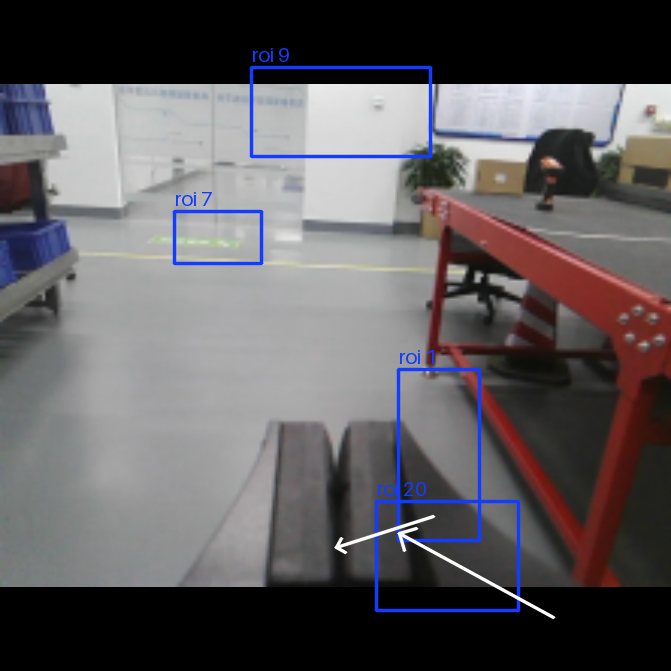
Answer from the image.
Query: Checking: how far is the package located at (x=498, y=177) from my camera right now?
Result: 2.41 m
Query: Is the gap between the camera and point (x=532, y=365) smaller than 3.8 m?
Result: Yep
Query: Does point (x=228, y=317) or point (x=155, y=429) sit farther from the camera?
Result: Point (x=228, y=317)
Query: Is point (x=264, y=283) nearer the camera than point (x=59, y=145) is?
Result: Nope
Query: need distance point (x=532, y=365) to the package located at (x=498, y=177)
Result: 0.88 m
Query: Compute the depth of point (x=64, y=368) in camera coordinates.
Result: 2.13 m
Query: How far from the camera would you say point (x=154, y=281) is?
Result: 3.38 m
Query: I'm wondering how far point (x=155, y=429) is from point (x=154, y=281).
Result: 1.83 m
